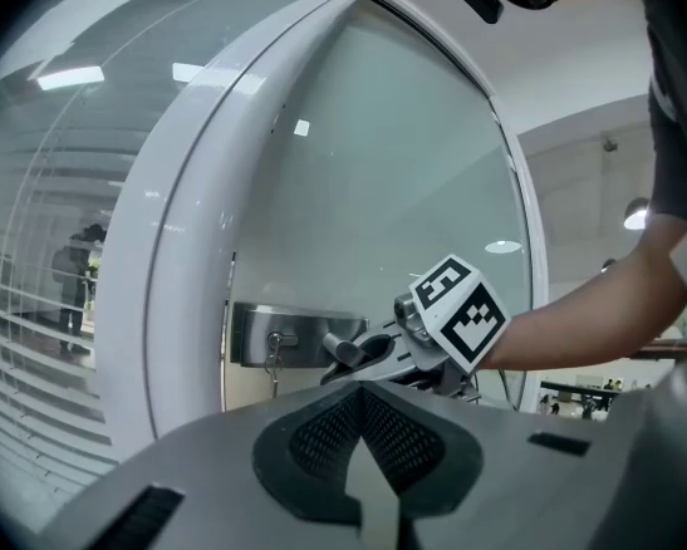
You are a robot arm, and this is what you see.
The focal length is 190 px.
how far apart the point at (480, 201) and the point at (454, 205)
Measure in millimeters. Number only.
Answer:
133
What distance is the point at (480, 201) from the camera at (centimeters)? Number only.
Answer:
55.3
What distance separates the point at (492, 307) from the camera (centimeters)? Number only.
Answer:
13.0
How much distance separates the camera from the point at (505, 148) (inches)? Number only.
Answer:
23.9
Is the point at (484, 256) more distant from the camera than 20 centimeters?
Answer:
Yes
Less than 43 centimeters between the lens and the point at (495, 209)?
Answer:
No
